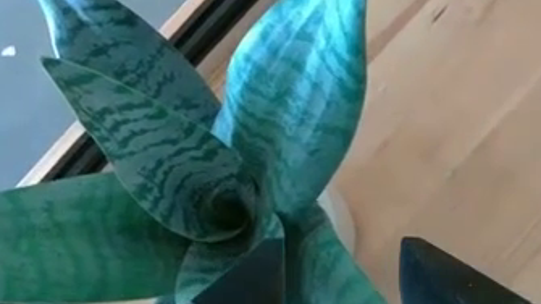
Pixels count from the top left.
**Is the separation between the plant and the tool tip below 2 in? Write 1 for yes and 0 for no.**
0

